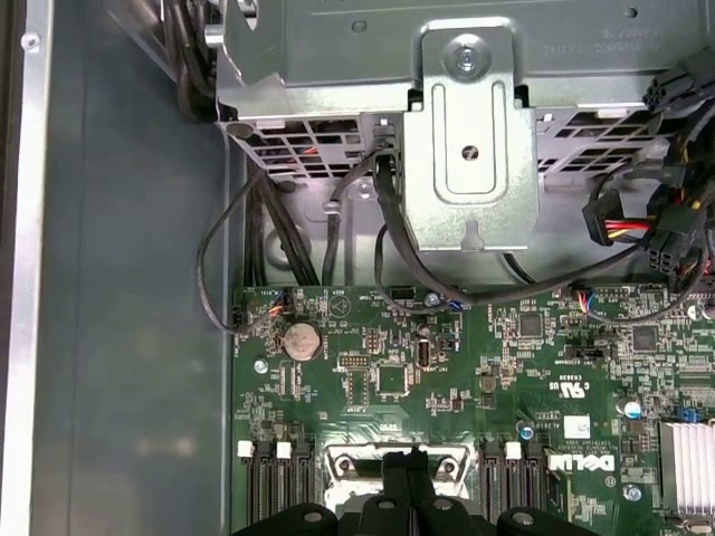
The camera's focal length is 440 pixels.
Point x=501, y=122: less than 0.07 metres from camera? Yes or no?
No
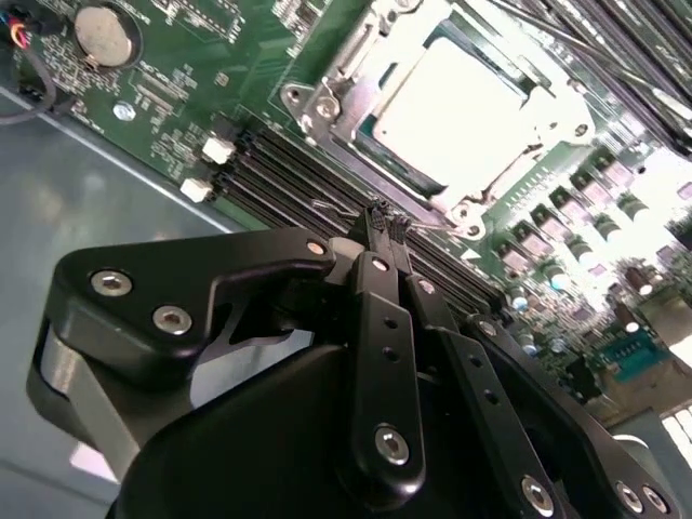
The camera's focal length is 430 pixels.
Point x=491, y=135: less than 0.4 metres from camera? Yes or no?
Yes
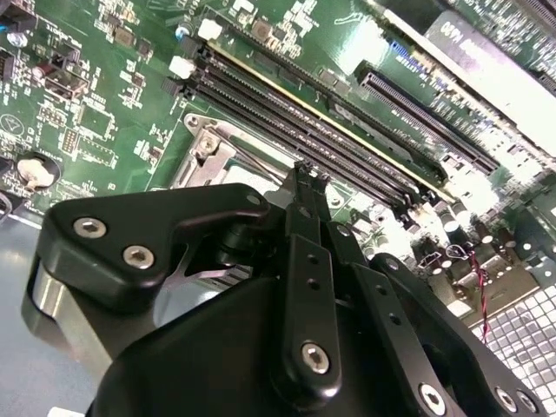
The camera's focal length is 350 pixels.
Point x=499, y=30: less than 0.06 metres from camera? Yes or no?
No
